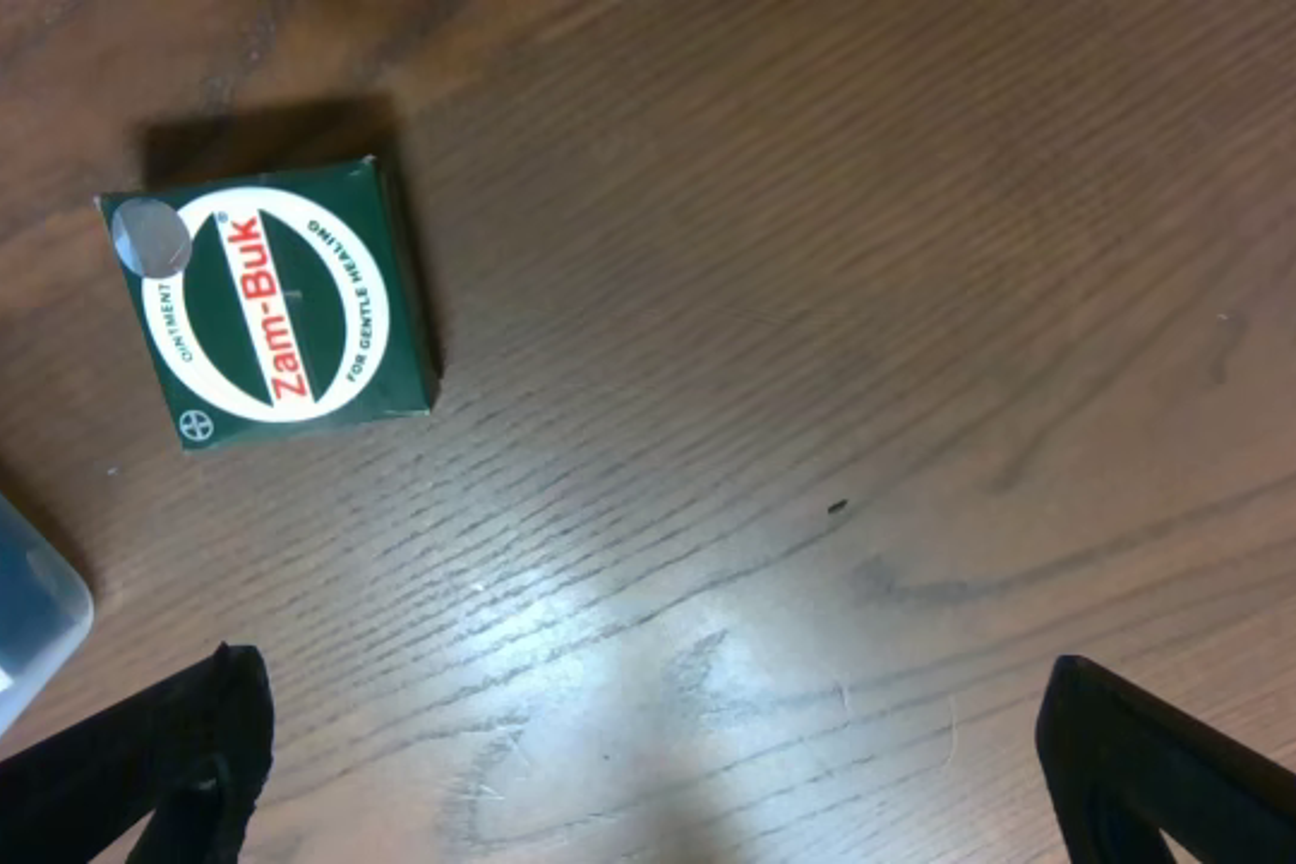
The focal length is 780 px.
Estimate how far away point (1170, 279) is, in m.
0.237
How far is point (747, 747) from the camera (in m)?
0.277
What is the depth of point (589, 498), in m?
0.237
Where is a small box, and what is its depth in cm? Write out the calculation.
Position in the image: (279, 313)
Edge pixels: (142, 323), (412, 281)
Size in pixels = √((412 − 142)² + (323 − 281)²) = 273 px
Physical size ≈ 6.2 cm
Distance = focal length × physical size ÷ size in pixels = 780 × 6.2 ÷ 273 = 17.7 cm
